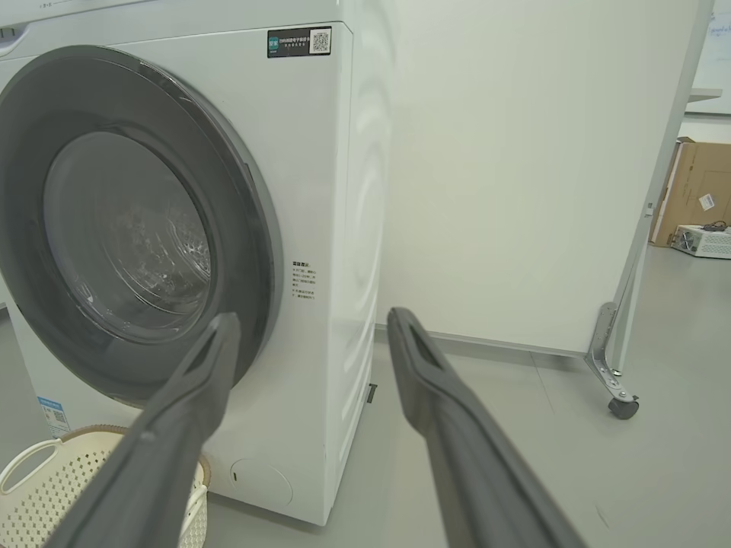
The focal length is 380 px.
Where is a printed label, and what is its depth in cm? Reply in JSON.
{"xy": [295, 43], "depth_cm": 37.4}
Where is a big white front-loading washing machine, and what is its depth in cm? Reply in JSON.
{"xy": [176, 120], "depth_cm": 40.7}
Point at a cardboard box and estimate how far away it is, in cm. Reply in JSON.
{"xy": [707, 177], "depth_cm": 218.4}
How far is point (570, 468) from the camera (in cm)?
76.0
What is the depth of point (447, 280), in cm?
109.3
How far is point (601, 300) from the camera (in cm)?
101.9
